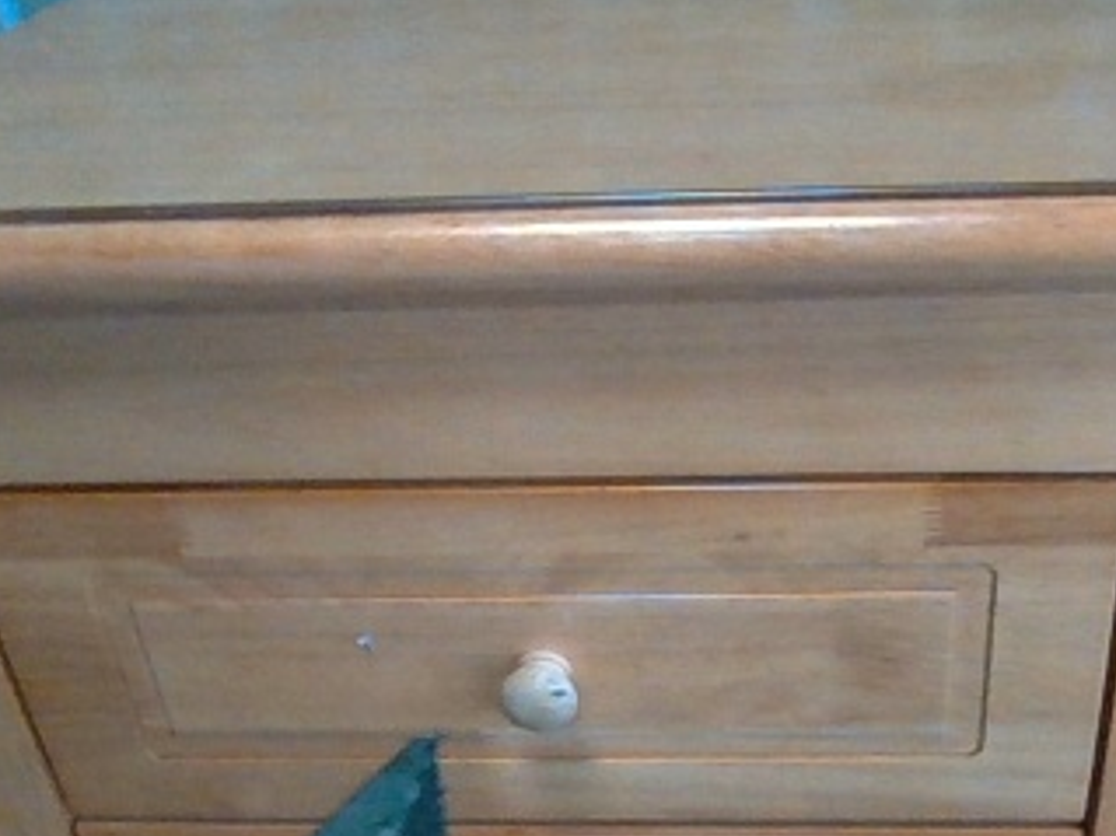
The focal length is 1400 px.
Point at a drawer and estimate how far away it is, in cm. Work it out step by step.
Pixel: (771, 652)
Edge pixels: (5, 650), (1107, 650)
Span in the image = 1107 - 5 = 1102 px
Real span ~ 36.7 cm
Distance from the camera = focal length * real span / span in the image = 1400 * 36.7 / 1102 = 46.6 cm
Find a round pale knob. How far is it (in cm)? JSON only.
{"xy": [537, 690], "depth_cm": 44.3}
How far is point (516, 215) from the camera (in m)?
0.37
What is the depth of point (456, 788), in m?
0.50
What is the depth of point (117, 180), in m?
0.40
